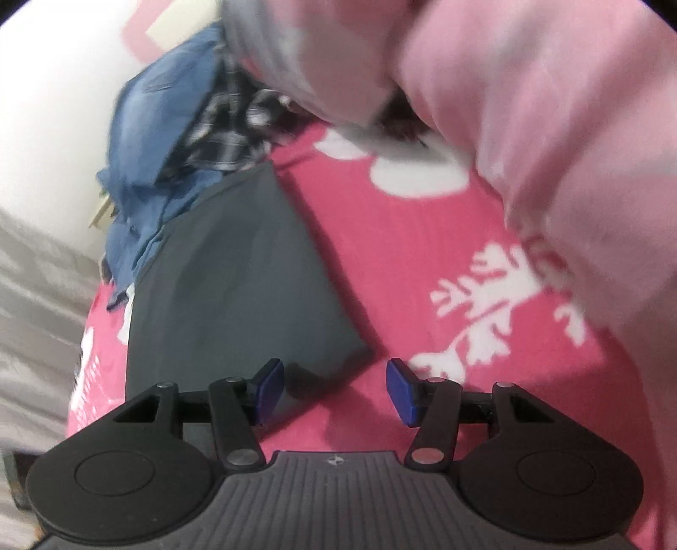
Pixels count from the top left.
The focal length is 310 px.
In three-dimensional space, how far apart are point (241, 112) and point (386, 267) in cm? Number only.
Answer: 29.1
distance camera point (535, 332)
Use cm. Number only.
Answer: 12.1
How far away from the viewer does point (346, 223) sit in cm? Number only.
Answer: 23.1
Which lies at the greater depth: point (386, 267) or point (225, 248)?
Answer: point (225, 248)
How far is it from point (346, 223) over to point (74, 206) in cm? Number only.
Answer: 168.9
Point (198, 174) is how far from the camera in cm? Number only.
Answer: 40.5
